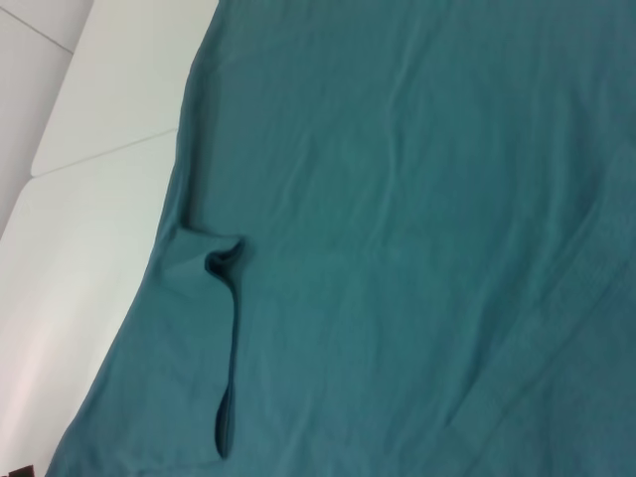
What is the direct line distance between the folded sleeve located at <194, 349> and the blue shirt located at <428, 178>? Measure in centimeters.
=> approximately 20.9 centimeters
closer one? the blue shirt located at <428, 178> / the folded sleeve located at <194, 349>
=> the blue shirt
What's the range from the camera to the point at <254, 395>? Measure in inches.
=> approximately 15.1 inches
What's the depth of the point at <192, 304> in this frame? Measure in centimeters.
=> approximately 45.5 centimeters
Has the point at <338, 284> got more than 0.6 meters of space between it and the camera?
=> no
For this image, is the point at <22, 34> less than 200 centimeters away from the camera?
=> yes
